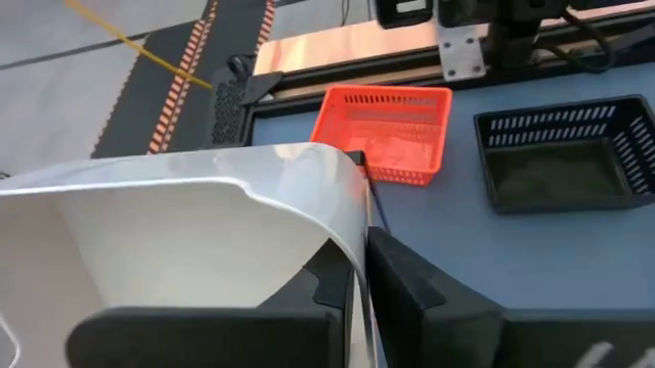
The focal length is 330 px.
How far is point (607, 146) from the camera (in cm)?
35.9
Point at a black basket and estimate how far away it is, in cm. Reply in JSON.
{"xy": [567, 153], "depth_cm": 36.6}
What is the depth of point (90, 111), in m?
1.978
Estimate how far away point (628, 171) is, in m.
0.335
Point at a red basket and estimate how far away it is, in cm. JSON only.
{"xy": [385, 122], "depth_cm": 45.1}
